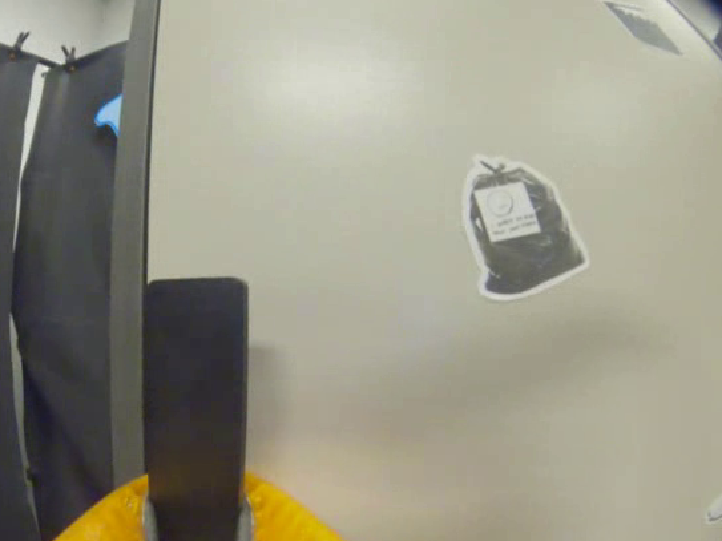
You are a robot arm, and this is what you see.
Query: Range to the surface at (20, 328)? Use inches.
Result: 23 in
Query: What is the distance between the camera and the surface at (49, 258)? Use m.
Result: 0.61 m
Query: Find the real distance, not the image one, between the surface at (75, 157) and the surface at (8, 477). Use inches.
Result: 29 in
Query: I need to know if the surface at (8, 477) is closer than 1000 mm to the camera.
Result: yes
